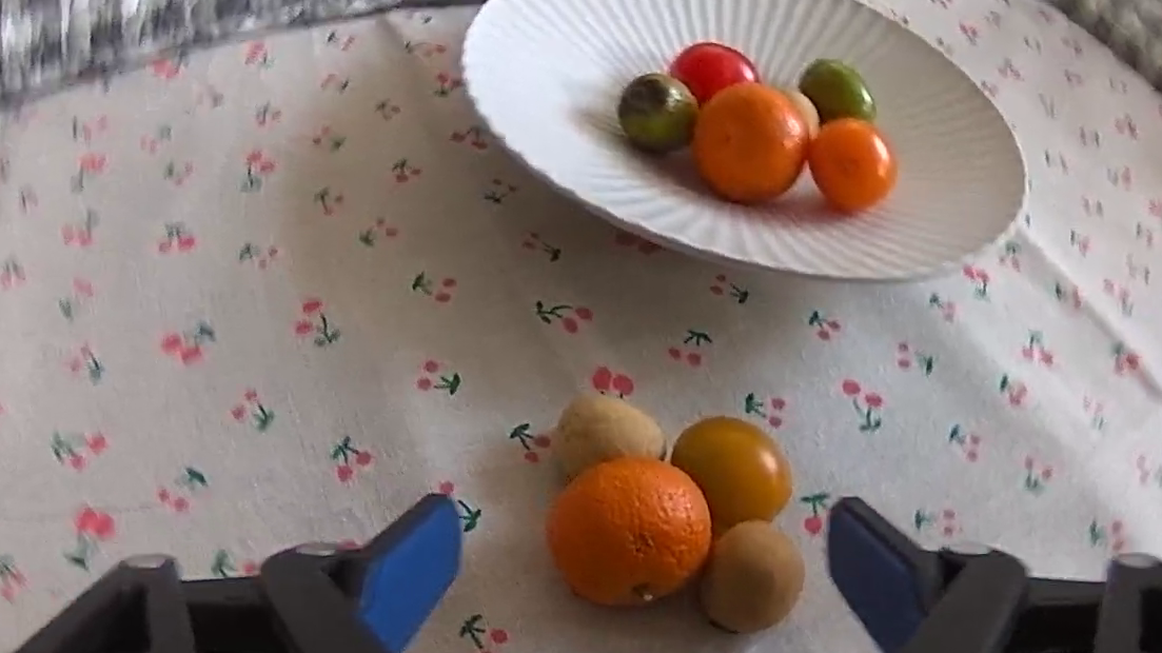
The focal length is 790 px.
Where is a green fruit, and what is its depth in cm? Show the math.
Position in the image: (654, 113)
Edges: (618, 103), (694, 122)
Span in the image = √((694 − 618)² + (122 − 103)²) = 78 px
Physical span ≈ 2.8 cm
Distance from the camera = focal length × physical span ÷ span in the image = 790 × 2.8 ÷ 78 = 28.4 cm
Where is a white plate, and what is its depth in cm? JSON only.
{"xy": [560, 41], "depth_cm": 29.8}
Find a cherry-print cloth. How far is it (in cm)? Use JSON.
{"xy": [215, 308], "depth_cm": 21.9}
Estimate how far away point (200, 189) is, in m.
0.250
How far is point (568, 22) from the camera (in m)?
0.306
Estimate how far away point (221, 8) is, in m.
0.299
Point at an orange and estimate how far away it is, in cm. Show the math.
Position in the image: (631, 527)
Edges: (552, 556), (707, 504)
Span in the image = √((707 − 552)² + (556 − 504)²) = 163 px
Physical span ≈ 3.7 cm
Distance from the camera = focal length × physical span ÷ span in the image = 790 × 3.7 ÷ 163 = 17.9 cm
